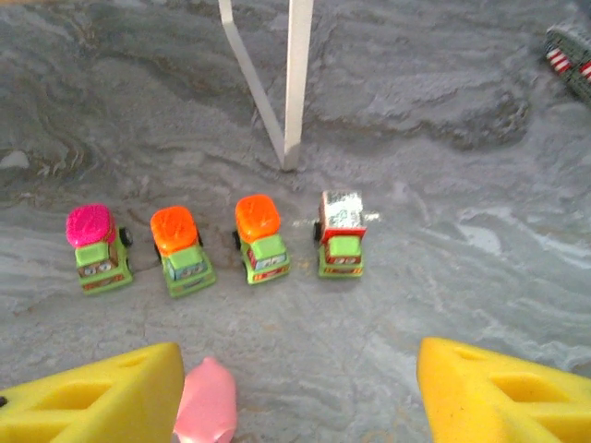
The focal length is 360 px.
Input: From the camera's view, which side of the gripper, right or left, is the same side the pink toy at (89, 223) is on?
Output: left
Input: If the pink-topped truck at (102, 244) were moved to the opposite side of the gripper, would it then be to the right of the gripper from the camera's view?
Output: yes
